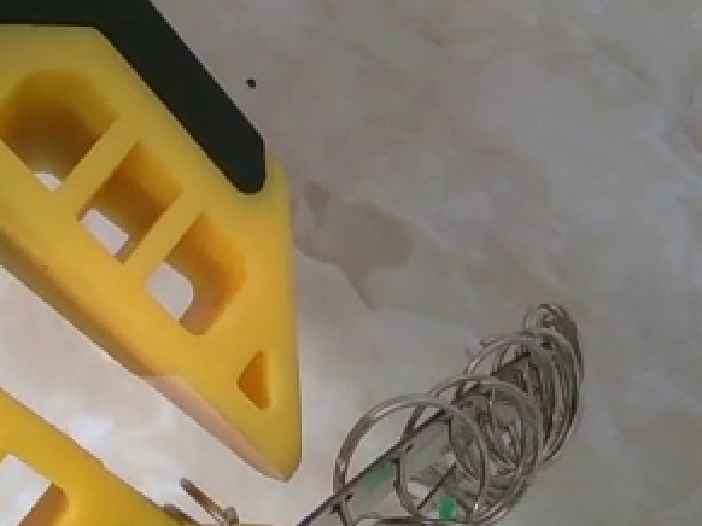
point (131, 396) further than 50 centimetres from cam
no
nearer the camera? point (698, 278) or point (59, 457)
point (59, 457)
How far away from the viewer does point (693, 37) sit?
31.4 centimetres
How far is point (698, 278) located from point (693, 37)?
8.3 centimetres
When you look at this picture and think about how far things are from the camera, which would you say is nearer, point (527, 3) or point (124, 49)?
point (124, 49)
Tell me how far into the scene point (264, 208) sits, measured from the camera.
10.8 centimetres
